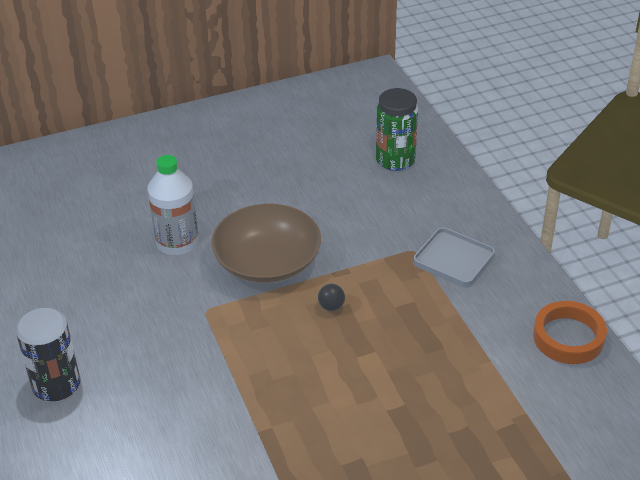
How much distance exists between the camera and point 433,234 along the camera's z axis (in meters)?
1.762

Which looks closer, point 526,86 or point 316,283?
point 316,283

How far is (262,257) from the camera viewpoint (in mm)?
1740

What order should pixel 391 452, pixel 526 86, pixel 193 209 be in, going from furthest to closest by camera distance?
pixel 526 86, pixel 193 209, pixel 391 452

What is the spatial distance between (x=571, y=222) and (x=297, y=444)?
1.778 metres

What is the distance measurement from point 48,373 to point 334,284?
0.420m

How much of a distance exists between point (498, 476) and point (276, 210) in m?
0.562

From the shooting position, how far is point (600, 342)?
1574 millimetres

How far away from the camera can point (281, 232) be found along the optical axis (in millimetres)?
1772

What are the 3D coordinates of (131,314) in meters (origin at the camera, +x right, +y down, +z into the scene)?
(-0.274, 0.108, 1.661)

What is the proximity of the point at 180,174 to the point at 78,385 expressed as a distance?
1.135ft

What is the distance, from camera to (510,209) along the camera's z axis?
1.819 m

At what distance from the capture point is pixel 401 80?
2.089m

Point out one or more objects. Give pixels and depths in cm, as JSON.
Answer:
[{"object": "can", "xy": [48, 354], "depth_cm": 147.6}]

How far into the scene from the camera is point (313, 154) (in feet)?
6.339

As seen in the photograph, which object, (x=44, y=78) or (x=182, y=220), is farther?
(x=44, y=78)

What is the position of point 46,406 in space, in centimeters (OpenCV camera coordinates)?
(-36.8, 22.4, 153.7)

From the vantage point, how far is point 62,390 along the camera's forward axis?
152.8 centimetres
